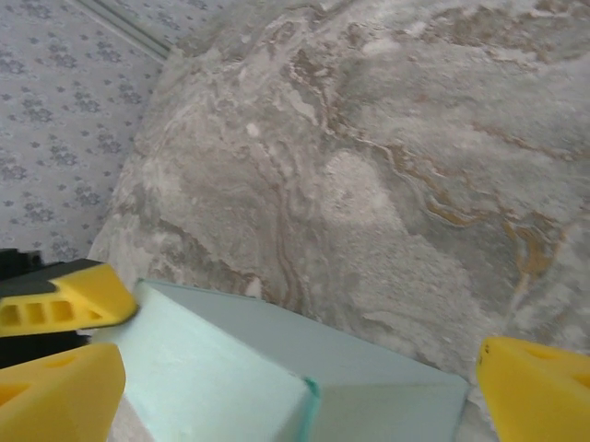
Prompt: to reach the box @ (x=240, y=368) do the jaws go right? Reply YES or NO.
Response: NO.

